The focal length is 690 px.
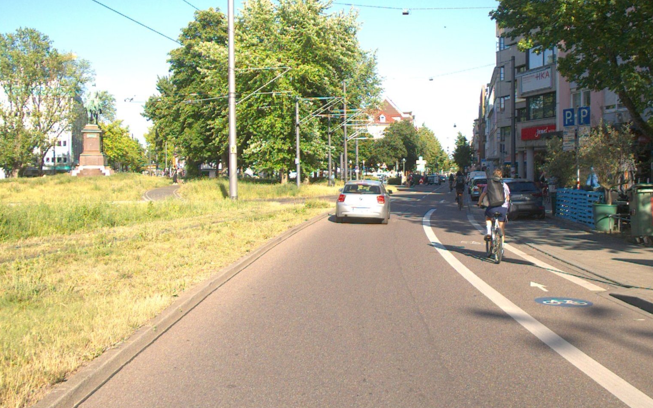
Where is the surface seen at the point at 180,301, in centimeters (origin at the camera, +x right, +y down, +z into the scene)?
(-166, 106, 794)

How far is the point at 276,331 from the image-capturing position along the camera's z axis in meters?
6.97

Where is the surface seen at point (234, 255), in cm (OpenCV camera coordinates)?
(-174, 92, 1314)

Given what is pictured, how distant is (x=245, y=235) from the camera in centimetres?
1670

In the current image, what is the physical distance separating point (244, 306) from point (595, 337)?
3878mm

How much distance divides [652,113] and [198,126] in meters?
43.0

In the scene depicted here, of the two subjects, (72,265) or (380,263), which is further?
(380,263)

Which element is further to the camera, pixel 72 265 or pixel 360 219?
pixel 360 219

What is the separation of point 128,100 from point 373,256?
27.8 meters

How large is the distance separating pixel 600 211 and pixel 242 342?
1514 cm

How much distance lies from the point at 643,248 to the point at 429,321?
9.10 meters

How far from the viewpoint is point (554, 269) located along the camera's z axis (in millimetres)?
12278

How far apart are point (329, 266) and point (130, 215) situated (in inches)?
493

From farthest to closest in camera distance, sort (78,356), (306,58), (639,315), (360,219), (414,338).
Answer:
(306,58), (360,219), (639,315), (414,338), (78,356)

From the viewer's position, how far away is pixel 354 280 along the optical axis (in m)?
10.4

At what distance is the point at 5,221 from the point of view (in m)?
16.9

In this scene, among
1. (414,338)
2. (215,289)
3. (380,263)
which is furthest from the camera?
(380,263)

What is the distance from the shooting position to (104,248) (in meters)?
13.7

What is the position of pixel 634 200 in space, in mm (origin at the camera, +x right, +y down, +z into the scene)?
(7116, -84, 15701)

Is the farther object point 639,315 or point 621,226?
point 621,226

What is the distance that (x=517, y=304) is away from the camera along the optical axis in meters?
8.69

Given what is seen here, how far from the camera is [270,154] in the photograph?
67447 mm

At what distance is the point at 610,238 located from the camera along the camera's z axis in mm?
17145
